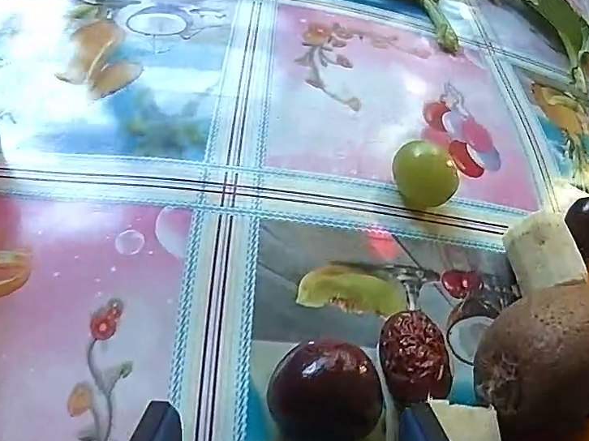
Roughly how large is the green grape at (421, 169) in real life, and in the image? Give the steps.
True span ≈ 2.6 cm
Opposite edges: (408, 142), (440, 205)
Apparent span = √((440 − 408)² + (205 − 142)²) = 71 px
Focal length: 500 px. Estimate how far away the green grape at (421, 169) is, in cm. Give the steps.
Depth = focal length × true span / apparent span = 500 × 2.6 / 71 = 18.3 cm
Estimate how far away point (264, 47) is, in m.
0.22
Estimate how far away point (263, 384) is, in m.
0.14
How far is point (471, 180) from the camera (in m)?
0.20
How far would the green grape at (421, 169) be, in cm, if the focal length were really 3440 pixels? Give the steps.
Depth = focal length × true span / apparent span = 3440 × 2.6 / 71 = 126.0 cm
